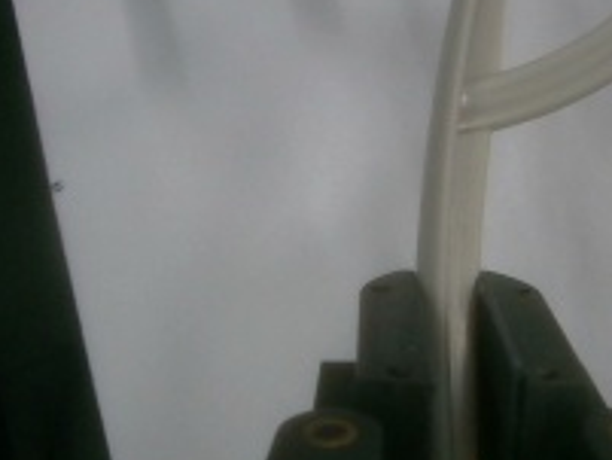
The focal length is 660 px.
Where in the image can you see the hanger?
[455, 373]

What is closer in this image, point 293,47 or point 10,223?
point 293,47

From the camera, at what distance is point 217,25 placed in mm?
184

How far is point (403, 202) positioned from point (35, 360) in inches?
6.03

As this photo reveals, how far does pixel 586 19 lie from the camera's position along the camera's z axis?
0.158m

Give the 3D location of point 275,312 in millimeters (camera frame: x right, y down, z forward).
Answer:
(-7, 20, 158)

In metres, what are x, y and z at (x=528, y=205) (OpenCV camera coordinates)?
(0.052, -0.006, 0.150)

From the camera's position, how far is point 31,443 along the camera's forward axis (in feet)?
0.748

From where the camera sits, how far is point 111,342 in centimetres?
16.7

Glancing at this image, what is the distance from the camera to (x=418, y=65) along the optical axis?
0.545 ft

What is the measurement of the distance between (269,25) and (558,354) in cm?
13.1

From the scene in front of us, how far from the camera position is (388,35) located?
0.170 metres

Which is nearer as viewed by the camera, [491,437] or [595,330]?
[491,437]

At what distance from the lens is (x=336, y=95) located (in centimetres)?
16.9

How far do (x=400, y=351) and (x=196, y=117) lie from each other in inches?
4.54

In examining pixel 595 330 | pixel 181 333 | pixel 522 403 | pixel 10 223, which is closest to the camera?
pixel 522 403

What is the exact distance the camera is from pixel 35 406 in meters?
0.232

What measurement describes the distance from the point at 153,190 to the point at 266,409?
0.209 feet
